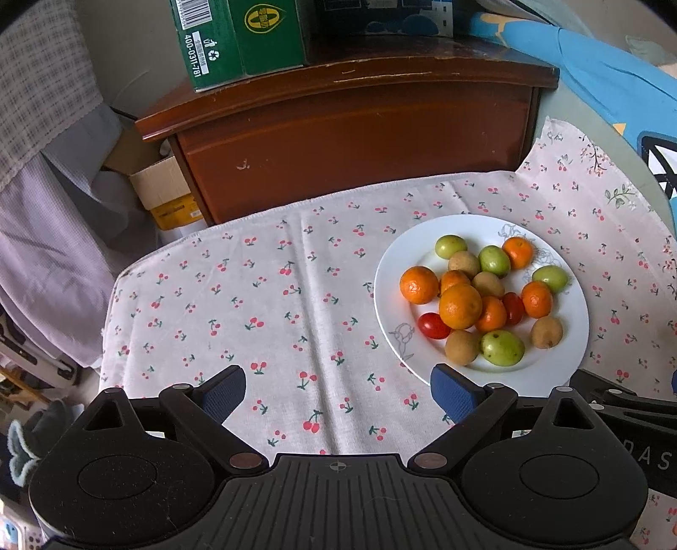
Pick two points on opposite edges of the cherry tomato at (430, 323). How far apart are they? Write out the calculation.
Actual size ≈ 2.5 cm
Edge pixels: (422, 314), (443, 338)
Size in the image = √((443 - 422)² + (338 - 314)²) = 32 px
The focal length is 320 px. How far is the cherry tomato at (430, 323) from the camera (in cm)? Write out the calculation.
Depth = focal length · actual size / size in the image = 320 · 2.5 / 32 = 25.0 cm
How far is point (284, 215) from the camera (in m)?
0.36
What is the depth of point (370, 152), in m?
0.34
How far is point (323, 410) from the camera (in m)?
0.23
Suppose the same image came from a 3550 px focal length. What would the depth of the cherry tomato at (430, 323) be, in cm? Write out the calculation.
Depth = focal length · actual size / size in the image = 3550 · 2.5 / 32 = 277.3 cm
